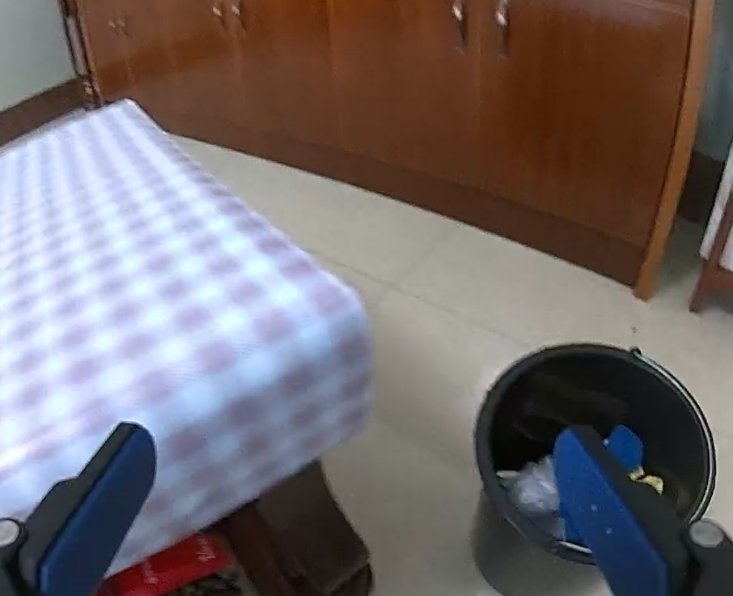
The surface at 129,82 or the surface at 184,57, which one's closer? Reply in plain English.
Looks like the surface at 184,57.
Distance, the surface at 339,87 to the surface at 470,228? Use meters. Round it. Reply in plain English.
I get 0.46 m.
Relative to the camera, is the surface at 470,228 nearer than the surface at 349,304? True or false?
False.
